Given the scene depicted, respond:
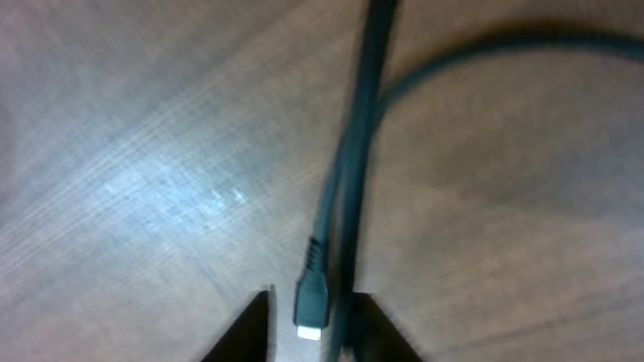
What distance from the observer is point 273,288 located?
16.4cm

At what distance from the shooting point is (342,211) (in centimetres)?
14.5

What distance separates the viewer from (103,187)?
17.0 cm

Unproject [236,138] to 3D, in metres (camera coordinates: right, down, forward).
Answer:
(-0.033, -0.017, 0.146)

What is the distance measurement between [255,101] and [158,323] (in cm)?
12.6

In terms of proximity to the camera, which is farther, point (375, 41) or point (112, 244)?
point (112, 244)

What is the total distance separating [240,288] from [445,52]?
0.13 metres

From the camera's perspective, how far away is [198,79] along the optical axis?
143mm

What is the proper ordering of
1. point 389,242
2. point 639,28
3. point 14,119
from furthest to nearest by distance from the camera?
point 14,119
point 389,242
point 639,28

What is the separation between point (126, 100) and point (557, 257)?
0.574 feet

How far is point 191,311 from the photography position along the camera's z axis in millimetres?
180

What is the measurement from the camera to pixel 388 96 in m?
0.13

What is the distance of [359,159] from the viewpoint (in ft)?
0.45

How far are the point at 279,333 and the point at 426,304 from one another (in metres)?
0.07

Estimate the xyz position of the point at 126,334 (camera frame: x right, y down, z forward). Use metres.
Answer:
(-0.102, 0.081, 0.196)

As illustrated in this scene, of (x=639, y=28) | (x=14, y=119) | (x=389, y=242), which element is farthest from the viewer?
(x=14, y=119)

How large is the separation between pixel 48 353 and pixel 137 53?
0.19 m

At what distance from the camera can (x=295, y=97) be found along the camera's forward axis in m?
0.14

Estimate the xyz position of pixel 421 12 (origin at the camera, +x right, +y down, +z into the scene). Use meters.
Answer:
(0.031, -0.054, 0.118)

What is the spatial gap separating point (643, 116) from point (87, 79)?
20.1 centimetres

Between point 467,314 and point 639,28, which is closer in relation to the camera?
point 639,28

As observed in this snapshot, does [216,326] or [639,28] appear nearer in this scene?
[639,28]

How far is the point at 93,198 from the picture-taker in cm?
17.3
